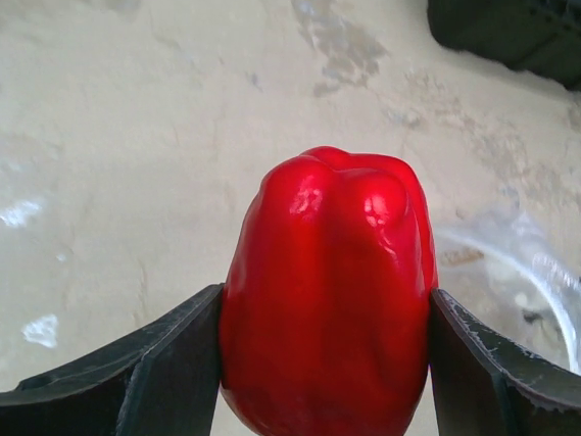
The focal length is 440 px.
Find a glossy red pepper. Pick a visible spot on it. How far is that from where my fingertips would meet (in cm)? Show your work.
Where the fingertips would meet: at (328, 296), depth: about 14.8 cm
Glossy red pepper: at (331, 282), depth: about 11.7 cm
Ahead = object depth - fingertip depth = 11.7 - 14.8 = -3.1 cm
Right of the fingertips: about 0.2 cm
Down from the fingertips: about -0.9 cm
Total distance = sqrt(ahead^2 + right^2 + down^2) = sqrt((-3.1)^2 + 0.2^2 + (-0.9)^2) = 3.2 cm
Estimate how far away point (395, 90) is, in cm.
44.4
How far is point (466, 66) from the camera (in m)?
0.517
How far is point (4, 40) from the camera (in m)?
0.277
